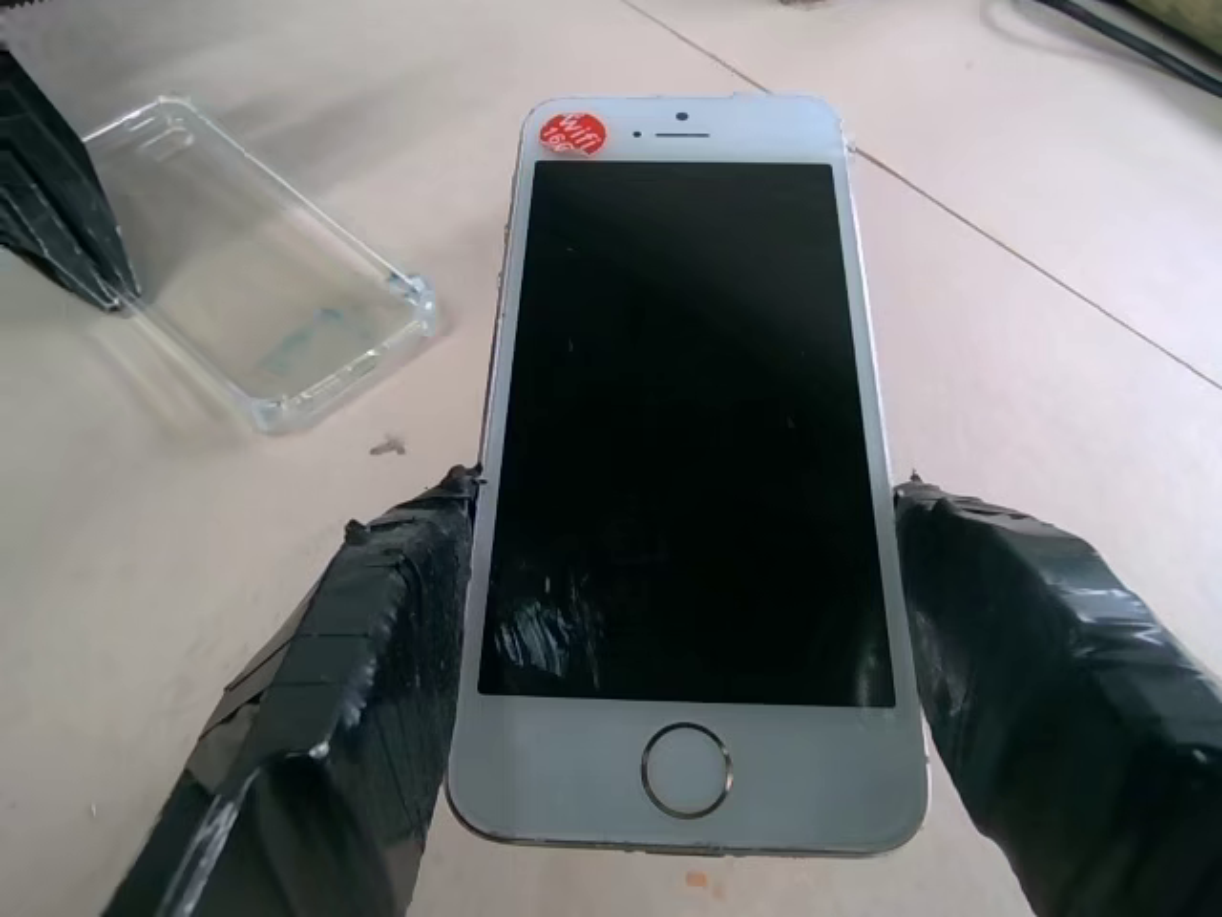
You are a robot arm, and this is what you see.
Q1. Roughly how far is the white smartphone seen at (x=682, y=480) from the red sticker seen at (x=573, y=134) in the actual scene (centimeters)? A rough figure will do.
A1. 7 centimeters.

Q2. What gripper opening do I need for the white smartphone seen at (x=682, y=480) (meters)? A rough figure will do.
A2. 0.05 meters.

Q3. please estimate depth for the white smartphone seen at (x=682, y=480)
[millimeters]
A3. 101 millimeters.

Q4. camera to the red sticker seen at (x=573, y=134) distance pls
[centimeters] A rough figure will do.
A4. 13 centimeters.

